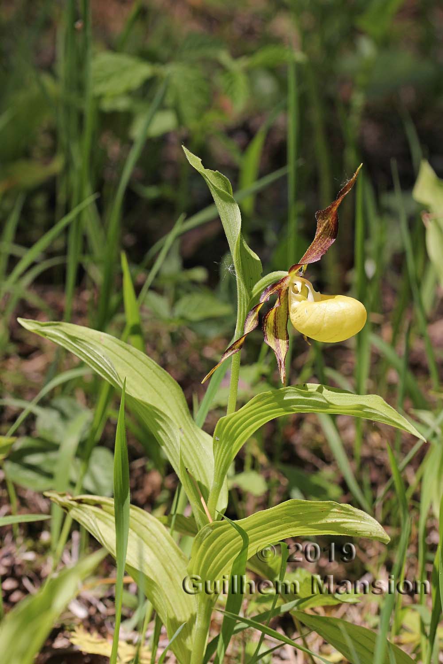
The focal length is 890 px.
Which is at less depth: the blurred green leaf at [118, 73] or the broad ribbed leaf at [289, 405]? the broad ribbed leaf
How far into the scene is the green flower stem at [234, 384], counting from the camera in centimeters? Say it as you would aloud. thirty-eight centimetres
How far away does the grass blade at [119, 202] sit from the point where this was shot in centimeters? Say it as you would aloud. fifty-one centimetres
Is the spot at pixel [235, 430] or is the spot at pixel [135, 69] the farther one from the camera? the spot at pixel [135, 69]
